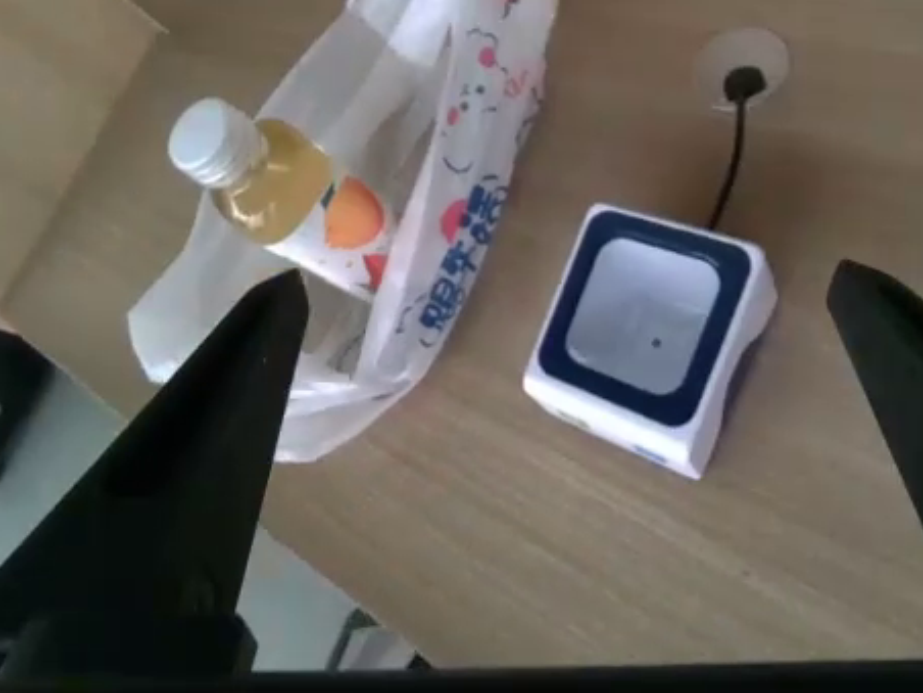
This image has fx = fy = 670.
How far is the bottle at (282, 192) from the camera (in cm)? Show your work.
Actual size ≈ 13.8 cm
Edge pixels: (183, 112), (380, 271)
Size in pixels = √((380 - 183)² + (271 - 112)²) = 253 px
Distance from the camera = focal length · actual size / size in pixels = 670 · 13.8 / 253 = 36.5 cm
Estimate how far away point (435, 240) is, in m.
0.398
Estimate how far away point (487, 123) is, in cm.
40.7
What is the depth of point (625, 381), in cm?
33.2
